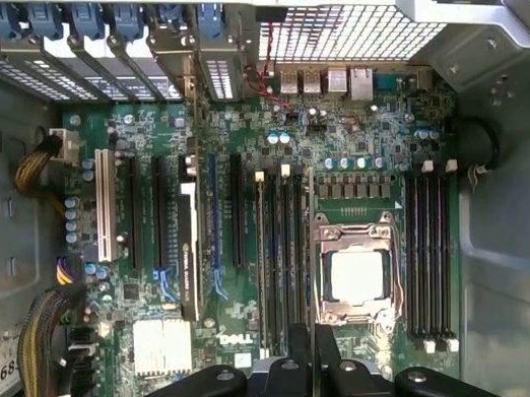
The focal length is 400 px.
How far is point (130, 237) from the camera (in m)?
0.310
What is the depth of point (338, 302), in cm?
32.8
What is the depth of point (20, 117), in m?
0.270
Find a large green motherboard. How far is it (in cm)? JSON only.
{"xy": [337, 158], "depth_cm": 33.0}
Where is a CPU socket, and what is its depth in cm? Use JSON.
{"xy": [357, 267], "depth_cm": 32.6}
